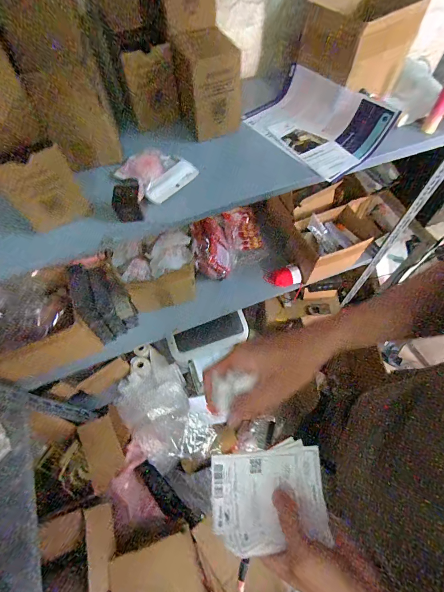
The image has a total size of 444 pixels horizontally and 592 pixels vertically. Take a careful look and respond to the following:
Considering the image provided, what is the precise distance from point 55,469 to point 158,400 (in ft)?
1.46

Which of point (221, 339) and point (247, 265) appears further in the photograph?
point (221, 339)

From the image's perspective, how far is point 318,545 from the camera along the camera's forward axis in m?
0.31

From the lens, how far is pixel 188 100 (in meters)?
0.61

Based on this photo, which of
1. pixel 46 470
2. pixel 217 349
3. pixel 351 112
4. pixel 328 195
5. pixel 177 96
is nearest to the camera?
pixel 177 96

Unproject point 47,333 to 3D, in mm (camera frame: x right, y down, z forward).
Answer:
(-476, 103, 795)

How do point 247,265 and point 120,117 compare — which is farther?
point 247,265

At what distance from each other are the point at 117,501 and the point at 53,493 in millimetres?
242

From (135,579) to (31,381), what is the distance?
0.77 m

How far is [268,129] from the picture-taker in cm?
67.8

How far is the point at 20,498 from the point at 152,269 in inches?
33.98

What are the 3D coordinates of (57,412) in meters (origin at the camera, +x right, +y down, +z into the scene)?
(-0.602, 0.428, 1.066)

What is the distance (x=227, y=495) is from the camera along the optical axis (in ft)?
1.06

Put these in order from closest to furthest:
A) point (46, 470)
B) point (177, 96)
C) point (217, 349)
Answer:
point (177, 96), point (46, 470), point (217, 349)

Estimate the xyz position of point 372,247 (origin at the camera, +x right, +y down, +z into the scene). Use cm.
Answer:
(56.0, -18.2, 108.4)

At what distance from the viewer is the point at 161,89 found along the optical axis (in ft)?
1.97

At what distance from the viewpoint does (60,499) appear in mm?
1025

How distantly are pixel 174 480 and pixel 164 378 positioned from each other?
0.43 m

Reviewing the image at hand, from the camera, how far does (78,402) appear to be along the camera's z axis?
1.17 m

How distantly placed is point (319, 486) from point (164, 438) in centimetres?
113.9

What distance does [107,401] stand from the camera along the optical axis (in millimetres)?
1269

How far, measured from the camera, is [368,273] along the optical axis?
121.7 cm
